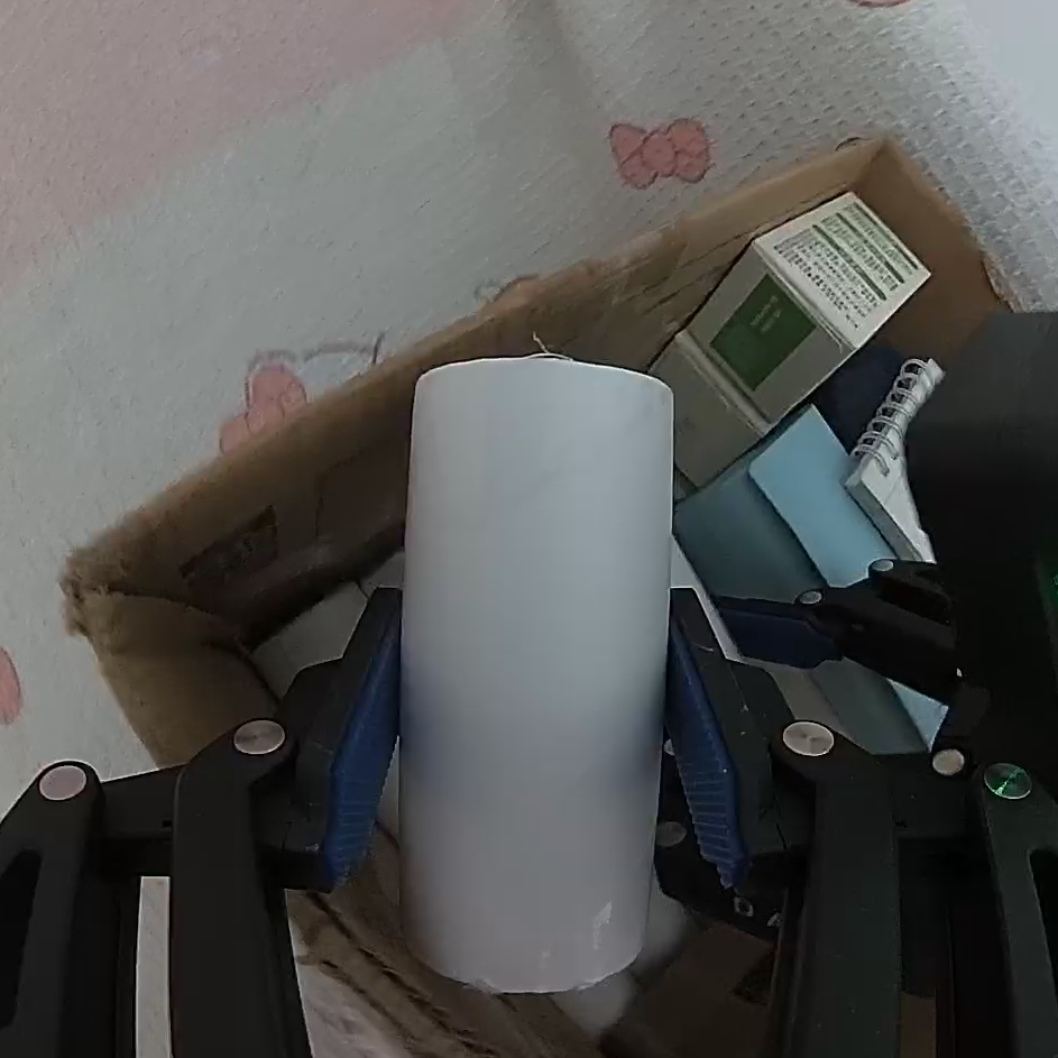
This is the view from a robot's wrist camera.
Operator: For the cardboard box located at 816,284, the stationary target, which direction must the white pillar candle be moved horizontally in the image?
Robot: Right.
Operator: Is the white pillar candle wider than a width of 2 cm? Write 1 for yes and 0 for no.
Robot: 1
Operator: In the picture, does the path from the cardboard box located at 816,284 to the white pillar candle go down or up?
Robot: Down.
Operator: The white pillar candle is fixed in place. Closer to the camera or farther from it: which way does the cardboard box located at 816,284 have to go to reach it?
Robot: Closer.
